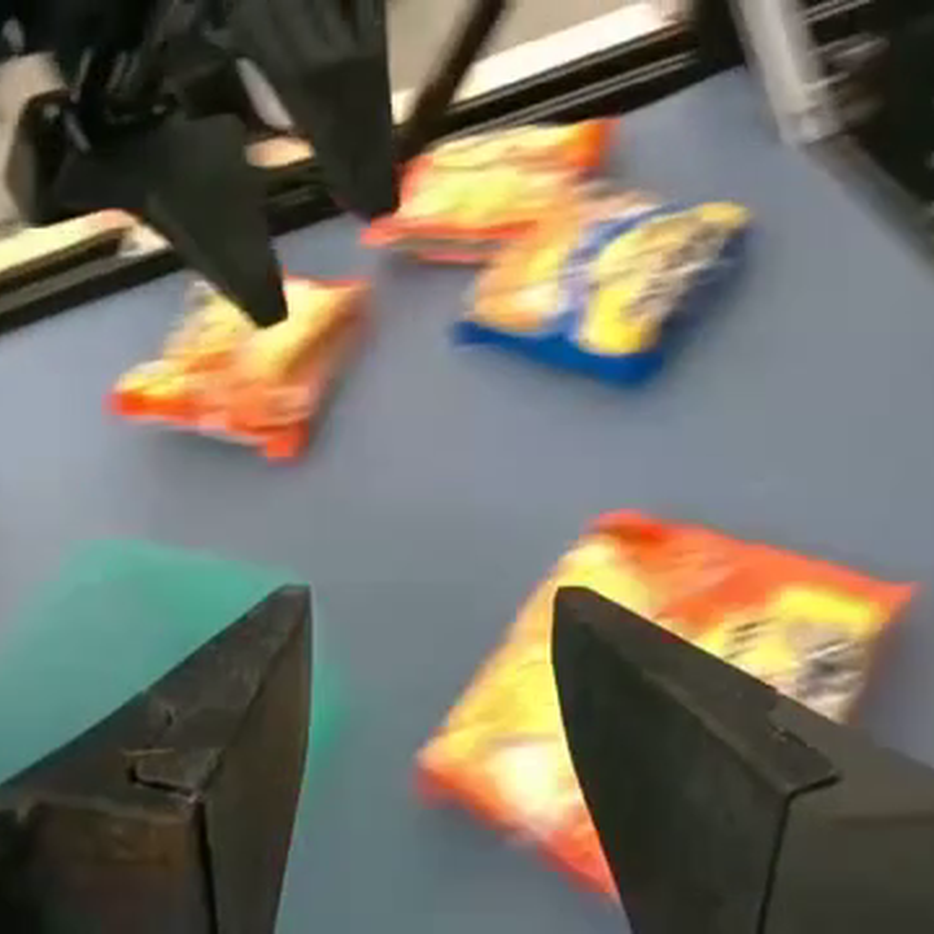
right or left: where does the orange-red packet near [774, 608] have to go to get to the yellow-and-blue noodle packet near [595, 289]?
[A] right [B] left
B
Vertical direction only, in the image: which way is the orange-red packet near [774, 608] from the yellow-and-blue noodle packet near [595, 289], up or down?
[A] down [B] up
A
Which way does the yellow-and-blue noodle packet near [595, 289] need to move relative to the camera to reach the orange-red packet near [774, 608], farther or closer?
[A] farther [B] closer
B
